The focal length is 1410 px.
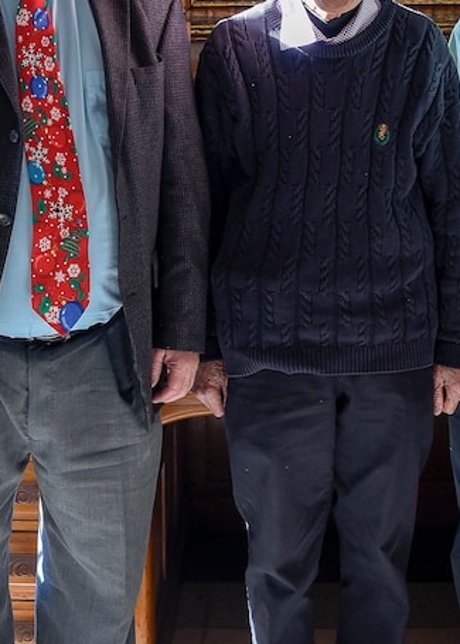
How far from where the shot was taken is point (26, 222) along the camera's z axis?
7.15ft

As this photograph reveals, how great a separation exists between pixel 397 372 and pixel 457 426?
0.94ft

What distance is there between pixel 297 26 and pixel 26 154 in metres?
0.50

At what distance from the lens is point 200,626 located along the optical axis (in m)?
3.37

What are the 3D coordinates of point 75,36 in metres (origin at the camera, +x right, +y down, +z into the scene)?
(-0.24, -0.45, 2.21)

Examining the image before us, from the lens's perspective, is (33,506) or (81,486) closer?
(81,486)

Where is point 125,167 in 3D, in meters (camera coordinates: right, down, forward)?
(-0.17, -0.24, 2.23)

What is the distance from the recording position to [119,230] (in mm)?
2236

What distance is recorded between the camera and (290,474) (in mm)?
2429

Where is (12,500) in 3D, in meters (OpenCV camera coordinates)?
(-0.36, 0.30, 2.42)

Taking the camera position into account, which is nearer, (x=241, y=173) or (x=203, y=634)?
(x=241, y=173)

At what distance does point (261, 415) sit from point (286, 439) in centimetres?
6

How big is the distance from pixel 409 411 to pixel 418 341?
13cm

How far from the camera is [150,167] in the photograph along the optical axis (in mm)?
2282

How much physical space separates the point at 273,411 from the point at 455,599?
52.0 inches

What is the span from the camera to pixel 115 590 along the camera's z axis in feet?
8.06

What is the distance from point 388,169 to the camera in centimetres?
232

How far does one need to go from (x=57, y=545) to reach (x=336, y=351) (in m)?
0.58

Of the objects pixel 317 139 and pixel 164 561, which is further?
pixel 164 561

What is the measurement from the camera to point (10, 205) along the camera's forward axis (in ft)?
7.04

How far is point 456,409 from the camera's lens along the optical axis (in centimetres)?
258
